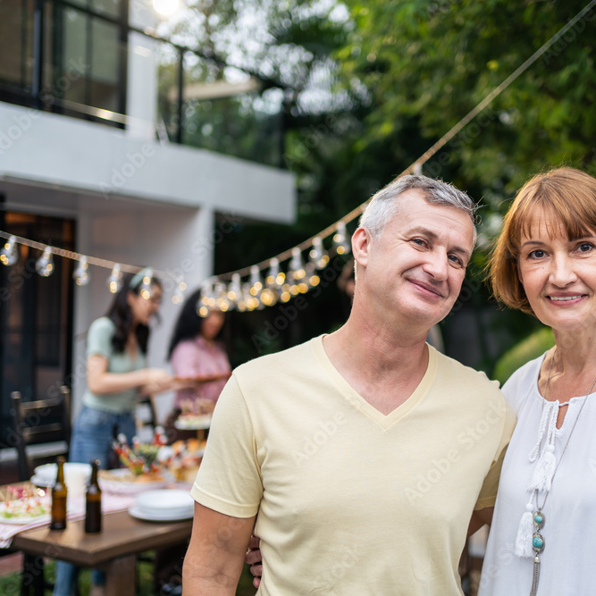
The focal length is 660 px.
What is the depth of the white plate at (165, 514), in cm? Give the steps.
Endpoints: (129, 513), (193, 513)
Physical span ≈ 27.9 cm
Span in the image = 193 - 129 = 64 px
Depth = focal length * physical span / span in the image = 660 * 27.9 / 64 = 287.7 cm
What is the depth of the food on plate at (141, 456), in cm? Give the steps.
Endpoints: (114, 451), (160, 464)
Physical span ≈ 24.4 cm
Span in the image = sqrt((160 - 114)^2 + (464 - 451)^2) = 48 px
Depth = focal length * physical span / span in the image = 660 * 24.4 / 48 = 335.5 cm
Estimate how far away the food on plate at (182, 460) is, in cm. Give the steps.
Endpoints: (159, 457), (202, 457)
Physical span ≈ 23.0 cm
Span in the image = 202 - 159 = 43 px
Depth = focal length * physical span / span in the image = 660 * 23.0 / 43 = 353.0 cm
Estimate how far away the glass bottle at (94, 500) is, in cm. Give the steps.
Endpoints: (95, 459), (93, 533)
Physical span ≈ 29.8 cm
Span in the image = sqrt((95 - 93)^2 + (533 - 459)^2) = 74 px
Depth = focal length * physical span / span in the image = 660 * 29.8 / 74 = 265.8 cm
